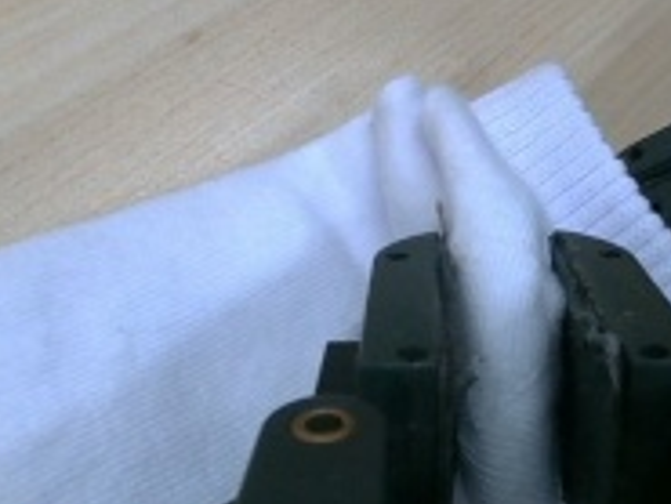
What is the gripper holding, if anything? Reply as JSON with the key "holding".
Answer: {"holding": "white sock"}
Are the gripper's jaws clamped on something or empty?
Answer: Clamped on something
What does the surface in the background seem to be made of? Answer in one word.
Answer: Wood
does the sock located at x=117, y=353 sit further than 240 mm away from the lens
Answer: no
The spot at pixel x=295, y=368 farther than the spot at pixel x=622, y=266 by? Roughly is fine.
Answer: My estimate is 24 mm.
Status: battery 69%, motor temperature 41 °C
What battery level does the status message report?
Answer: The battery level is reported as 69%.
